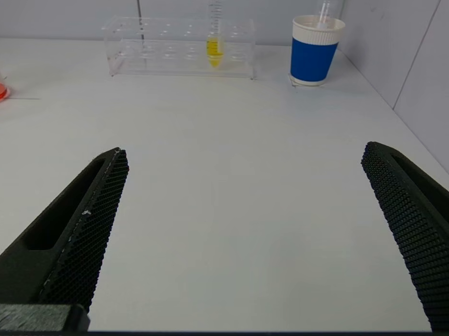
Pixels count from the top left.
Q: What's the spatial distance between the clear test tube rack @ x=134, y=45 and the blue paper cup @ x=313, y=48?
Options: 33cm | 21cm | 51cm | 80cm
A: 33cm
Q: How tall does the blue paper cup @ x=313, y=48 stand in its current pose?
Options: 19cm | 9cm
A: 9cm
